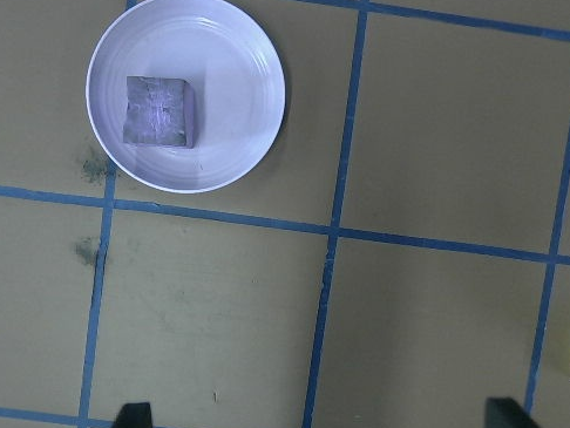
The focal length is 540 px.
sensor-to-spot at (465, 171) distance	23.0 in.
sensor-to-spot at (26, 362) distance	22.5 in.
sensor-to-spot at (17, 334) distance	22.5 in.
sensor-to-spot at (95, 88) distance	21.3 in.
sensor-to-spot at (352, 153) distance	22.8 in.
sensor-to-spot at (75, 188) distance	22.3 in.
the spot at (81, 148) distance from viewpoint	22.2 in.
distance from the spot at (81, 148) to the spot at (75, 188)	1.7 in.
